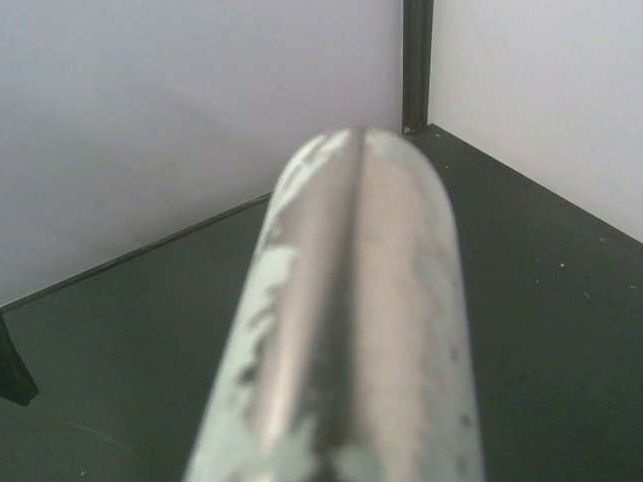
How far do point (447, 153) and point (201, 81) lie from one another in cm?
32.1

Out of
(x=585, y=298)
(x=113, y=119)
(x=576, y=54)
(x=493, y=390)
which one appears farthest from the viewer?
(x=113, y=119)

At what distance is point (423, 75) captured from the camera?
2.042ft

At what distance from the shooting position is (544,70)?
457 mm

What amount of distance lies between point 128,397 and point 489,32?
53.6 centimetres

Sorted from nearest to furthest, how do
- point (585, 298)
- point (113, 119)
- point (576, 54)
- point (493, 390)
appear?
point (493, 390) → point (585, 298) → point (576, 54) → point (113, 119)

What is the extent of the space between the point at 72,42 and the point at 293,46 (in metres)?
0.233

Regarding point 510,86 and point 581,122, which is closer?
point 581,122

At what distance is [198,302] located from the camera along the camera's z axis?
435 mm

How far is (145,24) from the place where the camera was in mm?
446

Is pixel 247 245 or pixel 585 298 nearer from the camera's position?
pixel 585 298

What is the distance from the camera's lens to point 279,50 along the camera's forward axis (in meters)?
0.526

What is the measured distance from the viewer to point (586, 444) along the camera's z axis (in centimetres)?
29.1

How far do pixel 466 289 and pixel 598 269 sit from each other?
0.132 m

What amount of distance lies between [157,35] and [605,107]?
461mm

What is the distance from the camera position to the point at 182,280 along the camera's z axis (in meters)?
0.460

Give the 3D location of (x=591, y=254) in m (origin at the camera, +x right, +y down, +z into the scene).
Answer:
(0.272, 0.014, 0.417)

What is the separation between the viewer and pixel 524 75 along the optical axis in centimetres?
48.3

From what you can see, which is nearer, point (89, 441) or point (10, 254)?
point (89, 441)

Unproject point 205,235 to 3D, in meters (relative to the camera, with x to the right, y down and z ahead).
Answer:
(-0.132, -0.006, 0.510)

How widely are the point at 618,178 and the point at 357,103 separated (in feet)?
1.141

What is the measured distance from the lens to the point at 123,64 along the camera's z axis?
17.95 inches

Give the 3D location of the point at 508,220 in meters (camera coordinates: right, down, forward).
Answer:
(0.208, -0.023, 0.468)
